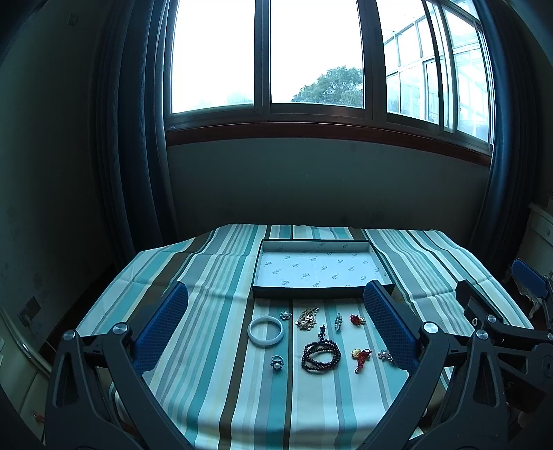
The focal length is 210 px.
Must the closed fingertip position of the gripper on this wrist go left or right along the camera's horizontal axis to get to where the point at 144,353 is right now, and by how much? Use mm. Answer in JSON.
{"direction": "left", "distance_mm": 53}

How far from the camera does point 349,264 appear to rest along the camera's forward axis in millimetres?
558

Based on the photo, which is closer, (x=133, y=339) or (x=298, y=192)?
(x=133, y=339)

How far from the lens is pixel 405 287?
451 millimetres

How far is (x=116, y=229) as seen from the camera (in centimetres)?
77.3

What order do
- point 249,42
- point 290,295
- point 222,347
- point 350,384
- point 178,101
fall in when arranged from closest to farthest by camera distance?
point 350,384, point 222,347, point 290,295, point 249,42, point 178,101

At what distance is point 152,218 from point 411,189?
50.43 inches

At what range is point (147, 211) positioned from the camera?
2.688ft

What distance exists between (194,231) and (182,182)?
0.910ft

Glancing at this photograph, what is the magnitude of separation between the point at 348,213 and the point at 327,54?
2.827 feet

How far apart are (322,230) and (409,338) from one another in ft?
2.337

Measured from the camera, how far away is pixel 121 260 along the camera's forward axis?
0.833 m

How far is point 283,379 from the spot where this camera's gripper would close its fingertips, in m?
0.258

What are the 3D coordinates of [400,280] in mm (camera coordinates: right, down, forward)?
(327, 150, 476)

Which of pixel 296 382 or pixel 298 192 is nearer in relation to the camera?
pixel 296 382

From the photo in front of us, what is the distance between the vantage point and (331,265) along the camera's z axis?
1.834ft

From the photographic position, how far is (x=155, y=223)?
862 millimetres

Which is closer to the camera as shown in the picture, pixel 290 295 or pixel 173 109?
pixel 290 295

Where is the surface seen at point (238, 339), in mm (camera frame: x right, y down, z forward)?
(-69, 214, 349)

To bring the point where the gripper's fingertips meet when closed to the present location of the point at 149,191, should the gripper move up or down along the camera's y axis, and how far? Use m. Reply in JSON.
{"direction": "up", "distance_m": 0.176}

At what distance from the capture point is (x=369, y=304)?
0.345ft

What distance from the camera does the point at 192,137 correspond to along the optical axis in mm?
899

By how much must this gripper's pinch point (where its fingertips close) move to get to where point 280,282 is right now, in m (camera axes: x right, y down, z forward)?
(0.011, 0.106, 0.369)

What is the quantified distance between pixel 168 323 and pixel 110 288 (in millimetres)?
536

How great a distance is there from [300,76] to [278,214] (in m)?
0.729

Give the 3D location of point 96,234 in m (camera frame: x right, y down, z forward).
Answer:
(-1.277, 0.076, 1.106)

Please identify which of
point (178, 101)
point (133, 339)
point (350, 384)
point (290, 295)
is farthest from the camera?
point (178, 101)
